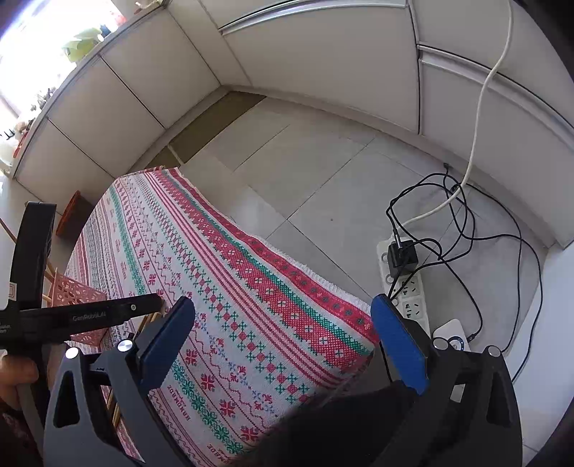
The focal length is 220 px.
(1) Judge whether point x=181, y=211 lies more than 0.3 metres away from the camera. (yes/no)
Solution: no
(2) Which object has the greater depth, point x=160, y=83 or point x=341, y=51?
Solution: point x=160, y=83
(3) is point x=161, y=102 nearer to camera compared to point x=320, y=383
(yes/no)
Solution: no
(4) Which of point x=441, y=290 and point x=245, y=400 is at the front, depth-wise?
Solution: point x=245, y=400
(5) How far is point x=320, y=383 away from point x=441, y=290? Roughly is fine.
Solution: 0.32 metres
